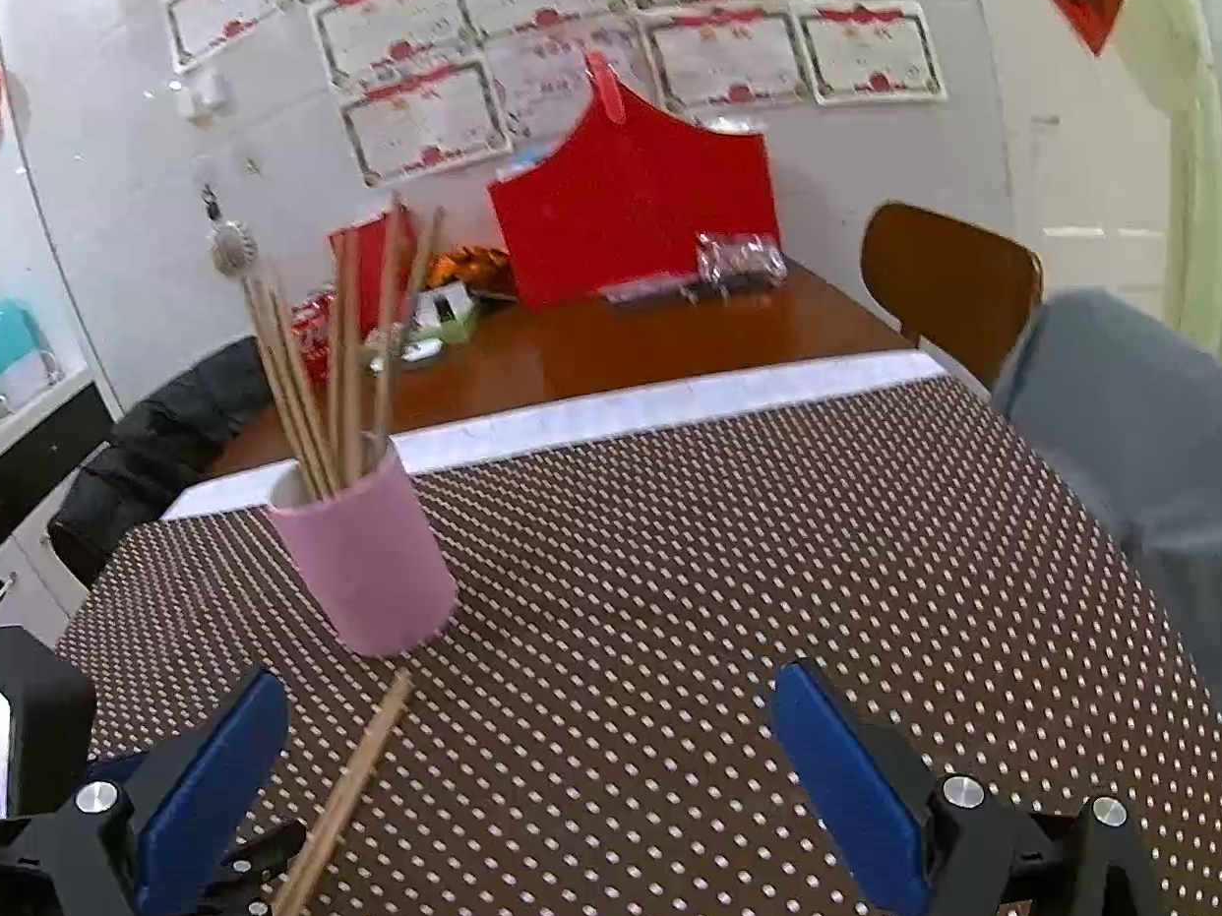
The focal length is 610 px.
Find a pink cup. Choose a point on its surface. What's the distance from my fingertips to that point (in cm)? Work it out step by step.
Where the fingertips would meet: pixel (535, 663), depth ≈ 12.9 cm
Pink cup: pixel (366, 553), depth ≈ 31.2 cm
Forward = object depth − fingertip depth = 31.2 − 12.9 = 18.3 cm
Right of the fingertips ≈ -8.8 cm
Down from the fingertips ≈ -0.6 cm
Straight-line distance = √(forward² + right² + down²) = √(18.3² + (-8.8)² + (-0.6)²) = 20.3 cm
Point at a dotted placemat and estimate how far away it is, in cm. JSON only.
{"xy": [584, 904], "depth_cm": 19.7}
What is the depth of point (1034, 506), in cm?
28.1
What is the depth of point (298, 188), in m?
0.98
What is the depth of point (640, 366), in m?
0.60
